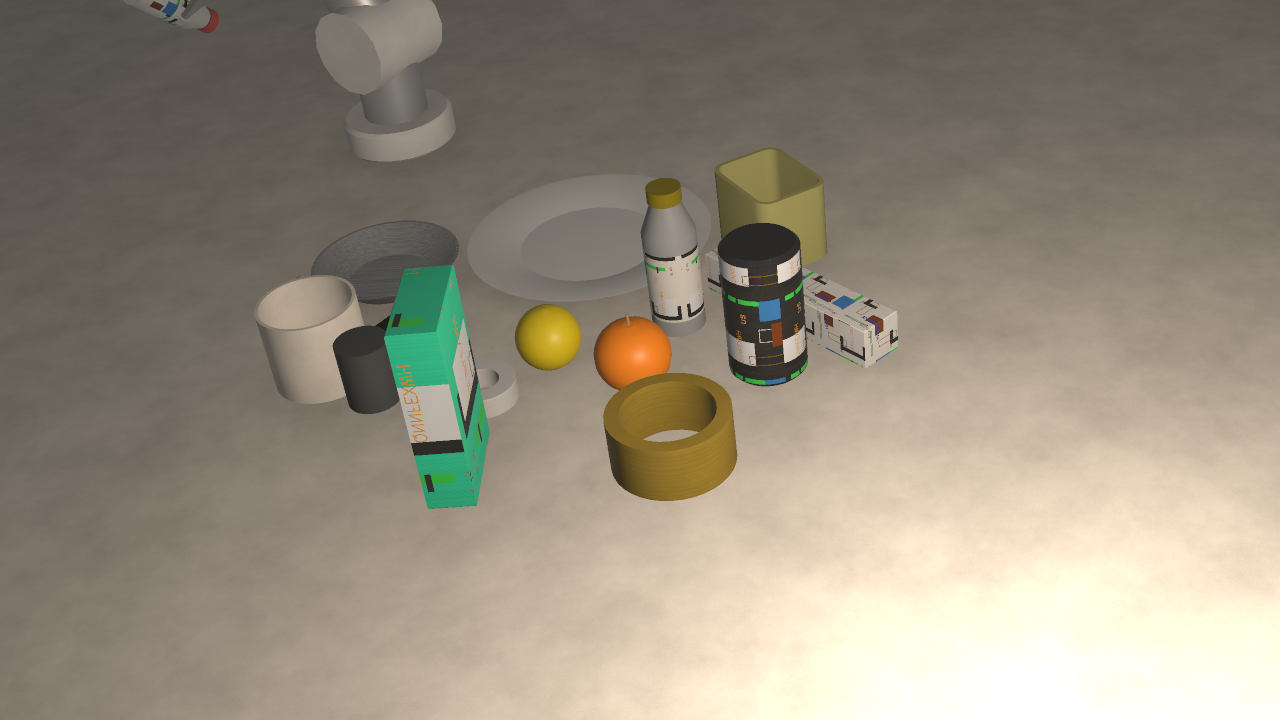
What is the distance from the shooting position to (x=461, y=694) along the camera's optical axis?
1031 mm

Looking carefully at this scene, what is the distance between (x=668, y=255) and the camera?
130.0 cm

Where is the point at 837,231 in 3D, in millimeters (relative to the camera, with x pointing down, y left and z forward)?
(-122, -187, 1462)

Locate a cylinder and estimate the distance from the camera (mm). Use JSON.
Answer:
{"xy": [366, 370], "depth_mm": 1282}

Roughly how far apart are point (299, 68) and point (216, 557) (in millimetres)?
922

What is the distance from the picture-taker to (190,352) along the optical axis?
1.420 m

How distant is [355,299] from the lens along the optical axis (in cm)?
132.1

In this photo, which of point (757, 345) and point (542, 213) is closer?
point (757, 345)

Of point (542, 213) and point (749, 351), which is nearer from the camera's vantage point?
point (749, 351)

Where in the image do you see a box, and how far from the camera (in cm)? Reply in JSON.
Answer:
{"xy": [438, 386], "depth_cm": 112.5}

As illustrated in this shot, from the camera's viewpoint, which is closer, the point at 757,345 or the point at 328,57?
the point at 757,345

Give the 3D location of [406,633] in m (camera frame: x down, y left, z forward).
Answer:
(0.192, 0.164, 1.085)

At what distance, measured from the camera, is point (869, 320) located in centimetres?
126.8

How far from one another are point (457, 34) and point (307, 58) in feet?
0.630

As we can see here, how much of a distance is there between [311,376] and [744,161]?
17.61 inches

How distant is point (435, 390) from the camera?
1.127 m

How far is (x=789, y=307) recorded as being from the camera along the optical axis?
48.49 inches

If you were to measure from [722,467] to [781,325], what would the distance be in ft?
0.447

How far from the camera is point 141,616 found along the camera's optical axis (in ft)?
3.714
